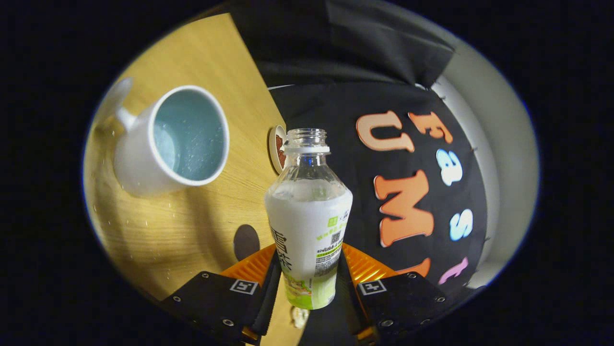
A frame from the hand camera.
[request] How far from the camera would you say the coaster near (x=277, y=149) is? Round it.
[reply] 45 centimetres
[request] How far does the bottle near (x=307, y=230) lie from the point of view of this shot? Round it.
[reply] 8 centimetres
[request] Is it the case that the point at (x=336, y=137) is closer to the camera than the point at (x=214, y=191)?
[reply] No
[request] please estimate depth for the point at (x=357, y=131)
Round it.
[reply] 74 centimetres
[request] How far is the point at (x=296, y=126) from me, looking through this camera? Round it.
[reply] 79 centimetres
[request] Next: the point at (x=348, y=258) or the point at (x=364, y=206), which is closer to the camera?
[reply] The point at (x=348, y=258)
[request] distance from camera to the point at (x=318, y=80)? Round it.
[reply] 86 centimetres
